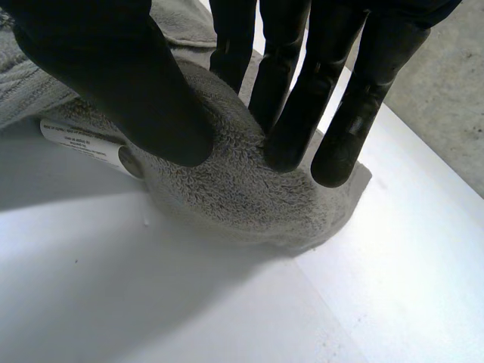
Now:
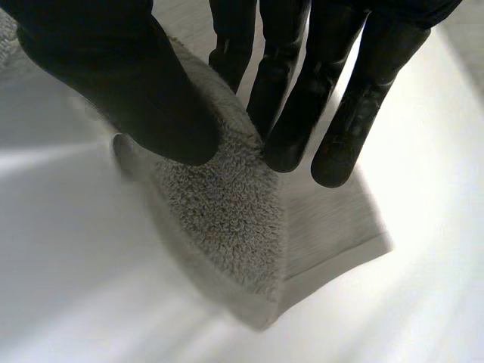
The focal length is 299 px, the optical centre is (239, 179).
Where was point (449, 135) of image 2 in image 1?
out of view
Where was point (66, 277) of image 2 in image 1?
out of view
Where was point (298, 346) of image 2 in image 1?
out of view
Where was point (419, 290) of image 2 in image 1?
out of view
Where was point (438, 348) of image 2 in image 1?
out of view
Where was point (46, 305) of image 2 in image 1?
out of view
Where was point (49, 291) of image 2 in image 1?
out of view
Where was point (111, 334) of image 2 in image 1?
out of view
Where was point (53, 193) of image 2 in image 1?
out of view
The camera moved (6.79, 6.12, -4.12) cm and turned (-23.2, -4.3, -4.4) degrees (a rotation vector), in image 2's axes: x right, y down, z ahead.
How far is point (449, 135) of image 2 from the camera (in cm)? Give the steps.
Same point in image 1: out of view, so can't triangulate
Depth ≈ 39.8 cm
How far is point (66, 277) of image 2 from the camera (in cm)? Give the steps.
Same point in image 1: out of view, so can't triangulate
Depth ≈ 15.1 cm
